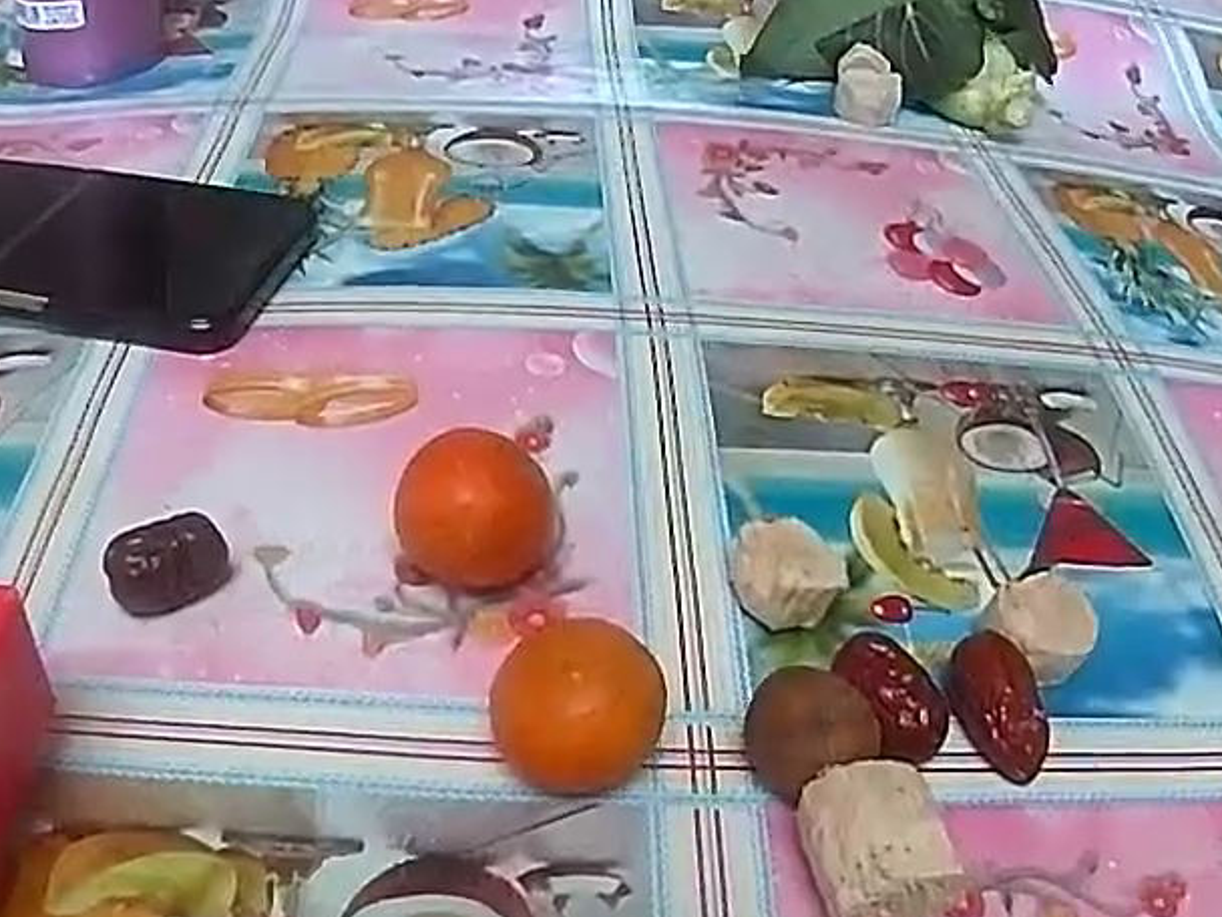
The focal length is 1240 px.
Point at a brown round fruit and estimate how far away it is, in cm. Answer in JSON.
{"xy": [815, 735], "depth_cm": 21.1}
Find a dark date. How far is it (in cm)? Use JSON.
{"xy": [165, 564], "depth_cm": 25.2}
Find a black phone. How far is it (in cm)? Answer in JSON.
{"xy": [51, 246], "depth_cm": 34.8}
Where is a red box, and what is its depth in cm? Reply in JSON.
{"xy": [31, 684], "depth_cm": 20.8}
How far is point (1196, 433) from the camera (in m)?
0.305
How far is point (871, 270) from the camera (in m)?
0.359
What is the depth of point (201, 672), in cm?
24.8
